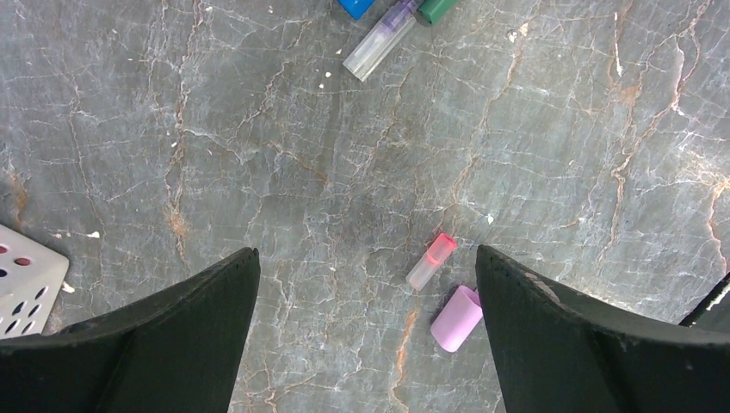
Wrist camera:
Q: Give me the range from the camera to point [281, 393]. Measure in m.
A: ~0.280 m
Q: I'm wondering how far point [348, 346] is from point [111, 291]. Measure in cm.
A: ~16.8 cm
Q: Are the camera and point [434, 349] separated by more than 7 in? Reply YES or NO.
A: YES
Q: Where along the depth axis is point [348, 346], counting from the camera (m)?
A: ~0.266 m
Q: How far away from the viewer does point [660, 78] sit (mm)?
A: ~210 mm
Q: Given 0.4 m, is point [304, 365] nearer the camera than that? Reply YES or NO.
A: YES
